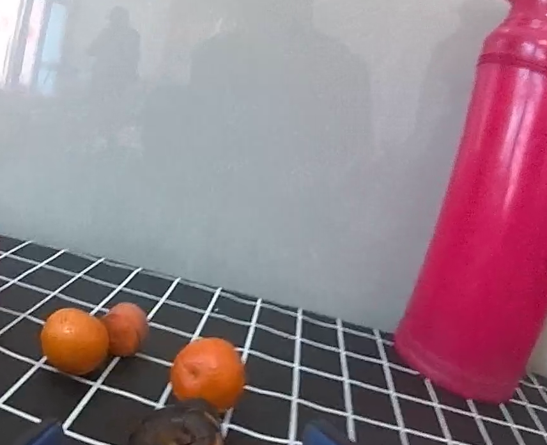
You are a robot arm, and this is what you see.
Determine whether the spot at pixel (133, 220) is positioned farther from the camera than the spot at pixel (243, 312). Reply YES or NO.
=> YES.
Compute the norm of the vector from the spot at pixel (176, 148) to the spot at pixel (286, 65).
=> About 136 mm.
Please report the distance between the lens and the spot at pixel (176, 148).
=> About 461 mm.
